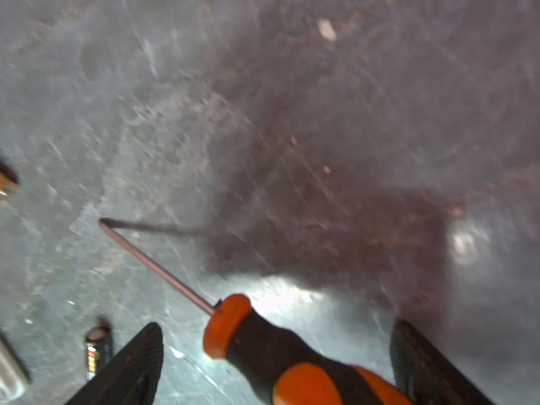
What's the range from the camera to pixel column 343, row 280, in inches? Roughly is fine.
Approximately 4 in

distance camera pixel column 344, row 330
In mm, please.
Approximately 104 mm

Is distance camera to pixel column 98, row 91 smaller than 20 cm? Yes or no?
Yes

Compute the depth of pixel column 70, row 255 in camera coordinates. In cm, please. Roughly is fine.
Approximately 13 cm

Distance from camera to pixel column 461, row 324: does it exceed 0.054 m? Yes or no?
Yes

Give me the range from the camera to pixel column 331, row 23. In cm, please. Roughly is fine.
Approximately 8 cm

